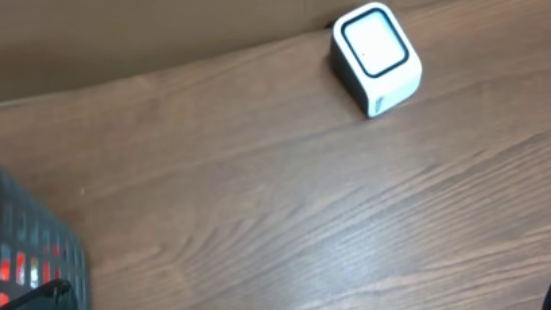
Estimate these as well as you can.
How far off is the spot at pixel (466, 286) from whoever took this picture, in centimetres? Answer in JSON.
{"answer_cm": 51.1}
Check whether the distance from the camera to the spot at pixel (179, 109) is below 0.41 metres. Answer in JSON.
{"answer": false}
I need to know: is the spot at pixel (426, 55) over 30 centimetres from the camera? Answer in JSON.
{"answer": true}
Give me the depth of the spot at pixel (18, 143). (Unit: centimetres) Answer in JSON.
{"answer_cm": 61.5}
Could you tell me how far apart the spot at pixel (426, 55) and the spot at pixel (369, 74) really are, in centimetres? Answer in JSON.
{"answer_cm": 14.5}
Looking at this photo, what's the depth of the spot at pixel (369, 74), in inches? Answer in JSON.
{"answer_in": 21.9}
